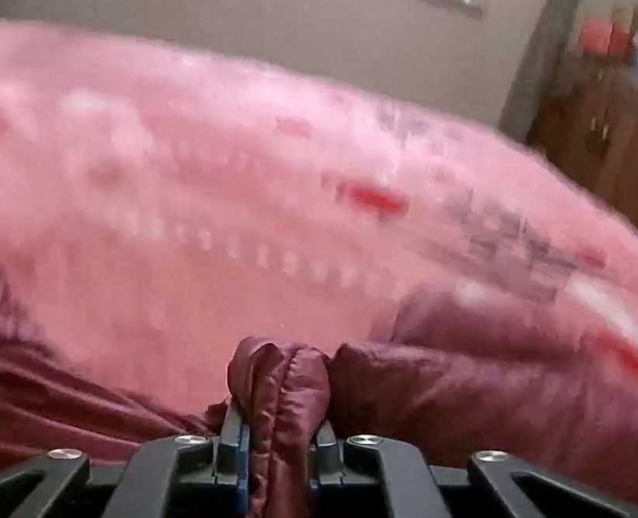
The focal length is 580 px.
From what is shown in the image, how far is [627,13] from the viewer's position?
172.6 centimetres

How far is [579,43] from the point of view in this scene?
1.958 meters

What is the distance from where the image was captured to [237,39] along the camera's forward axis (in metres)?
1.930

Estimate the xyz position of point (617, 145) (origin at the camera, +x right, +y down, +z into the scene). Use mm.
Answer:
(1008, -399, 1759)

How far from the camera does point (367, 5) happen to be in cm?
192.9

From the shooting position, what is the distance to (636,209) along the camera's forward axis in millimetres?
1619

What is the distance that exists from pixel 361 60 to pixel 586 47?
87.1 centimetres

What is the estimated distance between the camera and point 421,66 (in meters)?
2.028

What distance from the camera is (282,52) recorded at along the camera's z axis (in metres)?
1.963

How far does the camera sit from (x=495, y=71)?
2.052 meters

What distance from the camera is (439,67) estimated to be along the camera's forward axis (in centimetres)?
203.5

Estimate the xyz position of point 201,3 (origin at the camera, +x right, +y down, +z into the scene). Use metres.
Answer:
(-0.405, -0.900, 1.867)

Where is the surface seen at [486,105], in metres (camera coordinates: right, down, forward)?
(0.638, -0.592, 2.104)
